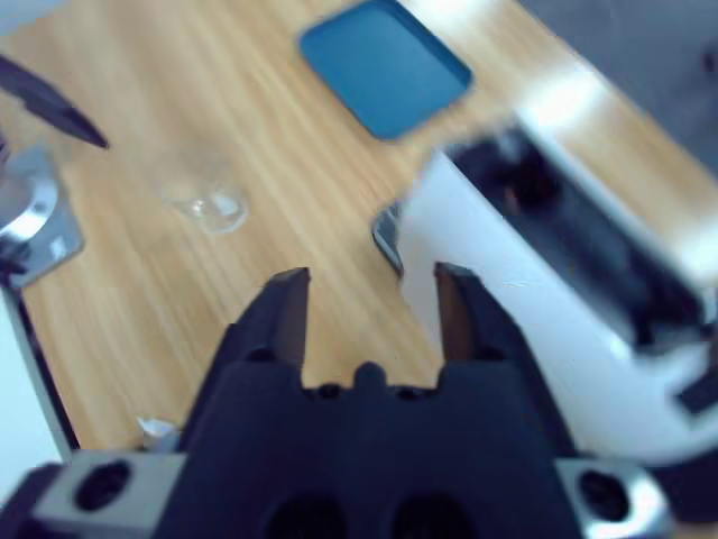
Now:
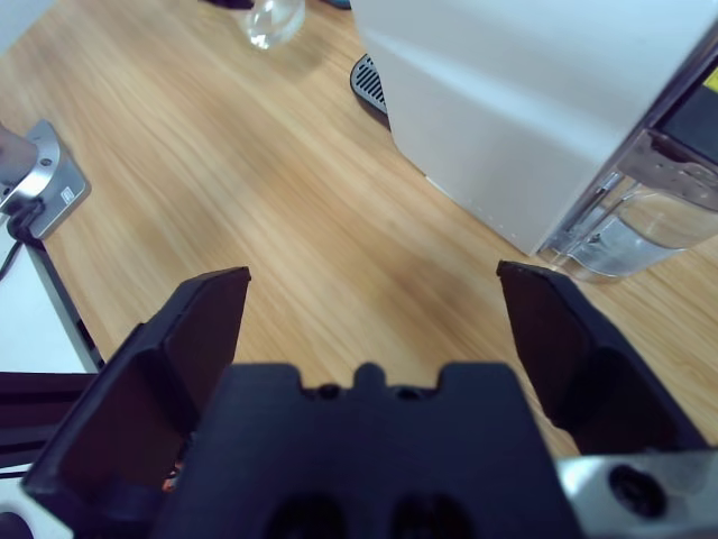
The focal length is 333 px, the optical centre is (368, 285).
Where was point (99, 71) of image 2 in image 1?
[112, 112]
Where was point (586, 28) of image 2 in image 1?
[582, 414]
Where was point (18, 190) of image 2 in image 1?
[6, 232]
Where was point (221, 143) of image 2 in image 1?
[235, 240]
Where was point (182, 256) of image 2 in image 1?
[175, 350]
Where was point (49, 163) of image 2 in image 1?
[43, 209]
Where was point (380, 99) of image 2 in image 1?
[396, 253]
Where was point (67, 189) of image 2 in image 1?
[59, 241]
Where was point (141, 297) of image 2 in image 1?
[125, 382]
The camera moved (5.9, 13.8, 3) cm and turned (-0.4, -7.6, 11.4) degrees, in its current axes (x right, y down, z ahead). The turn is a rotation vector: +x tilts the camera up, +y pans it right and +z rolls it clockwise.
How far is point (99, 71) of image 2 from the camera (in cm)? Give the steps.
In image 1: (112, 112)
Lens distortion: too large to triangulate
Depth ≈ 47.8 cm
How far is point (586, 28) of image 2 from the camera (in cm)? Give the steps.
In image 1: (582, 414)
Lens distortion: small
Corrected for the turn = (582, 414) rotated by (0.4, 7.6, -11.4) degrees = (674, 371)
Disparity in y = 371 - 28 = 343 px
Pixels from centre = 371 - 285 = 86 px
Depth = (focal length · move down - pixels from centre · move ahead) / disparity = (333 · 13.8 - 86 · 3) / 343 = (4595.4 - 258) / 343 = 4337.4 / 343 = 12.6 cm
